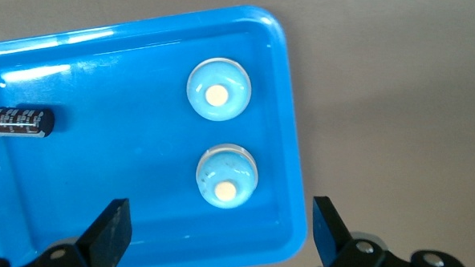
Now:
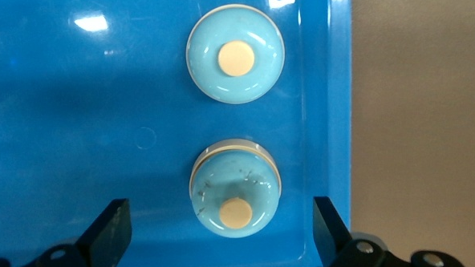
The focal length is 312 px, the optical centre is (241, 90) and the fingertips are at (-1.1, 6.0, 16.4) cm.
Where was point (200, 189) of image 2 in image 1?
[202, 177]
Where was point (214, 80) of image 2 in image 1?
[205, 109]
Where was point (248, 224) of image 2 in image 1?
[235, 198]
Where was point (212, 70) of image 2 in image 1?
[203, 102]
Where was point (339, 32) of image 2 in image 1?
[281, 72]
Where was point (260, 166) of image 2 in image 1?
[239, 160]
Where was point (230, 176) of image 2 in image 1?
[220, 168]
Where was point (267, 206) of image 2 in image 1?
[247, 186]
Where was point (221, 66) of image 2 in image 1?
[208, 101]
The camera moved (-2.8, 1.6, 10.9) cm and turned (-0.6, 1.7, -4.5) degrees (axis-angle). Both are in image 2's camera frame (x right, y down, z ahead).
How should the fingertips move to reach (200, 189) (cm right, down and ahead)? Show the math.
Match in image 1: (202, 177)
Lens distortion: small
With the camera's turn undone = (202, 177) rotated by (0.6, -1.7, 4.5) degrees = (186, 170)
Disparity in y = 170 - 189 = -19 px
Pixels from centre = 170 - 90 = 80 px
Depth = (focal length * move down - pixels from centre * move ahead) / disparity = (312 * 1.6 - 80 * 10.9) / (-19) = (499.2 - 872) / (-19) = -372.8 / (-19) = 19.6 cm
Right of the camera = (x - centre x) * depth / focal length = (200 - 241) * 19.6 / 312 = -2.6 cm
Down from the camera = (y - centre y) * depth / focal length = (189 - 90) * 19.6 / 312 = 6.2 cm
Offset = (right, down, depth) - fingertips = (-2.6, 6.2, 19.6) - (-1.1, 6.0, 16.4) = (-1.5, 0.2, 3.2) cm
Between the fingers? no
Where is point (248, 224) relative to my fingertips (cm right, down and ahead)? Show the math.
Match in image 1: (235, 198)
Lens distortion: small
With the camera's turn undone = (235, 198) rotated by (0.6, -1.7, 4.5) degrees = (217, 193)
Disparity in x = 217 - 248 = -31 px
Pixels from centre = 217 - 241 = -24 px
Depth = (focal length * move right - pixels from centre * move ahead) / disparity = (312 * (-2.8) - (-24) * 10.9) / (-31) = (-873.6 - (-261.6)) / (-31) = -612 / (-31) = 19.7 cm
Right of the camera = (x - centre x) * depth / focal length = (248 - 241) * 19.7 / 312 = 0.4 cm
Down from the camera = (y - centre y) * depth / focal length = (224 - 90) * 19.7 / 312 = 8.5 cm
Offset = (right, down, depth) - fingertips = (0.4, 8.5, 19.7) - (-1.1, 6.0, 16.4) = (1.5, 2.5, 3.3) cm
Between the fingers? no
